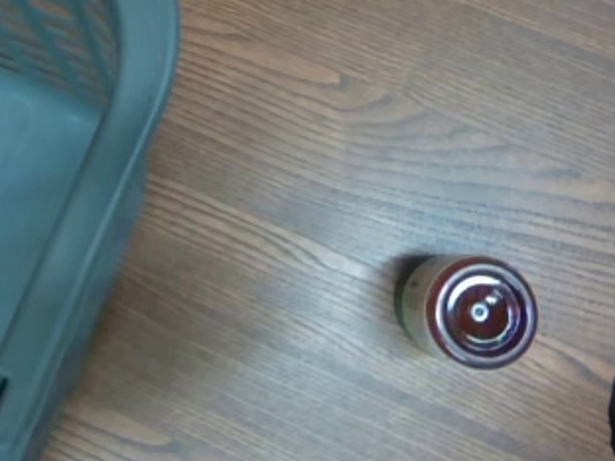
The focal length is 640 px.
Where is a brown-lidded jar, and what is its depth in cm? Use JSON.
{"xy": [464, 296], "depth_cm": 36.4}
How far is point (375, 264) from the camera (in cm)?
45.4
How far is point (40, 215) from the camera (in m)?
0.440
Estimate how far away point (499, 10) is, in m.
0.486
